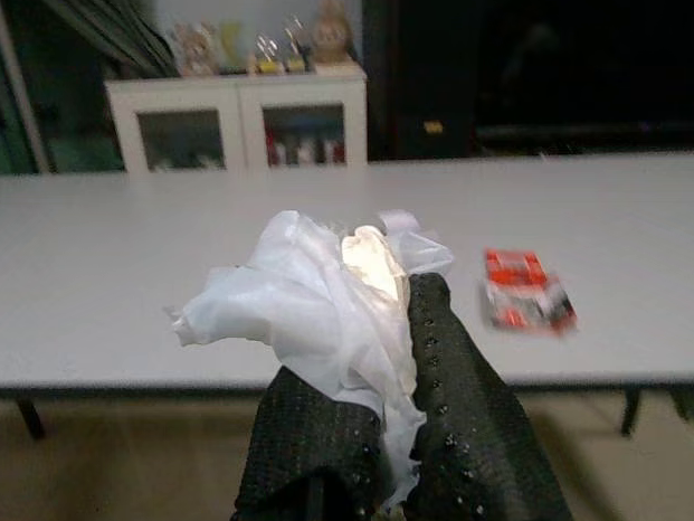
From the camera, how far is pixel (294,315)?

around 7 centimeters

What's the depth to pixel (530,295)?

around 40 centimeters

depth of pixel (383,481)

around 6 centimeters

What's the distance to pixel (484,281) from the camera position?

around 44 centimeters

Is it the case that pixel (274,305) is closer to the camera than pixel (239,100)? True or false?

true

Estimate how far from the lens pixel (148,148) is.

around 131 centimeters

